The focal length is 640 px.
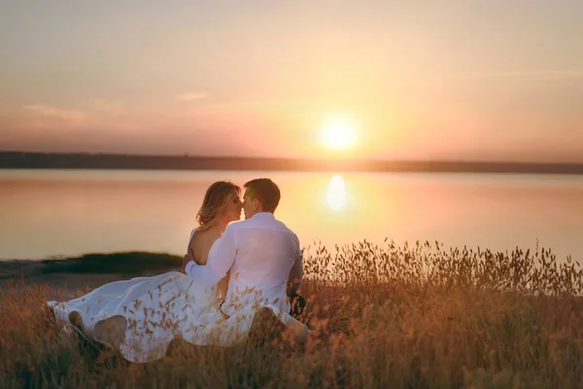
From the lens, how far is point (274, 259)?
20.7 feet

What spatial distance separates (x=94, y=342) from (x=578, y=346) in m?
4.52

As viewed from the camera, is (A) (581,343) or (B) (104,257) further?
(B) (104,257)

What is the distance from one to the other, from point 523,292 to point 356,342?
3.46 m

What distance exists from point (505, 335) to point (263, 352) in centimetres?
231

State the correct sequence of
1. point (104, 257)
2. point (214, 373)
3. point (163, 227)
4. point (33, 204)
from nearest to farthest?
point (214, 373) < point (104, 257) < point (163, 227) < point (33, 204)

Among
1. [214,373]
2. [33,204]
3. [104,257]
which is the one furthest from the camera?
[33,204]

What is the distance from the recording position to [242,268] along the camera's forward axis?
625 centimetres

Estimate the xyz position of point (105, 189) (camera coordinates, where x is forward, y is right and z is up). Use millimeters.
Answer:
(79625, -23189, 666)

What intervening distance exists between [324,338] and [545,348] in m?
2.45

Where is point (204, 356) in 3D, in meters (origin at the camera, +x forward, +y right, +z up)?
(5.26, -0.72, -1.33)

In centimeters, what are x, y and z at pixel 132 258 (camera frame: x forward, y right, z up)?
(1844, -458, -184)

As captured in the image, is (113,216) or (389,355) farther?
(113,216)

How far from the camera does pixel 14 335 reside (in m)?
6.09

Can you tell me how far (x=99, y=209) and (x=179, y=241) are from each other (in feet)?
65.6

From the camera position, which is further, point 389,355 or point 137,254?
point 137,254

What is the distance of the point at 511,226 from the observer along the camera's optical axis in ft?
114

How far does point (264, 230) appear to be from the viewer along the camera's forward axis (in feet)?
20.2

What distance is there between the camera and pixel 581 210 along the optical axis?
46.7m

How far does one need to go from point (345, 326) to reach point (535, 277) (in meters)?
2.58

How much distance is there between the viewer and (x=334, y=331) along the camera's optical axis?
25.7ft

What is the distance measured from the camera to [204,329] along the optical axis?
236 inches

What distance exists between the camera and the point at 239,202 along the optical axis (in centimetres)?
648
